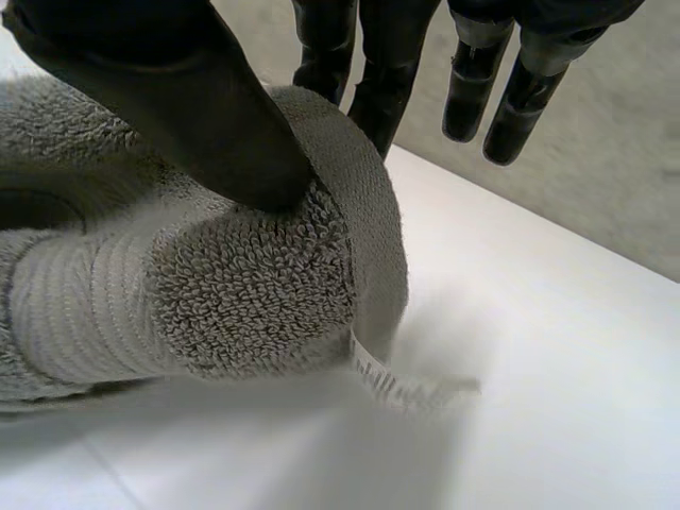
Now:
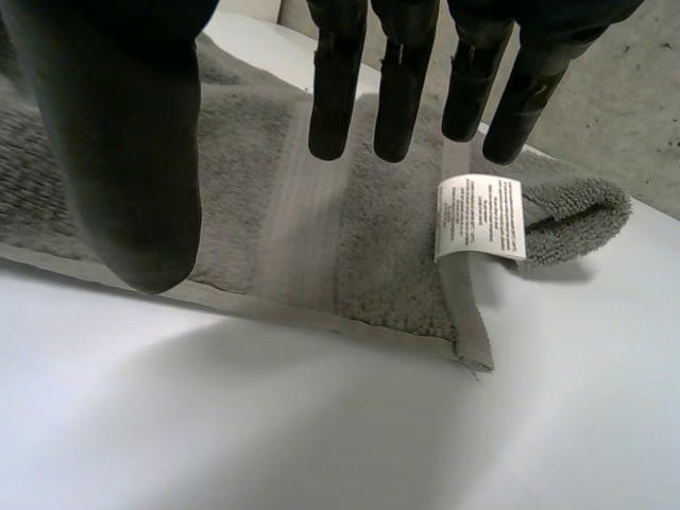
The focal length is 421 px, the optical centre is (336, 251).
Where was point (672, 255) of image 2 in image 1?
[484, 235]
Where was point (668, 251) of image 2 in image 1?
[483, 231]
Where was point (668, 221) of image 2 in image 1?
[491, 200]
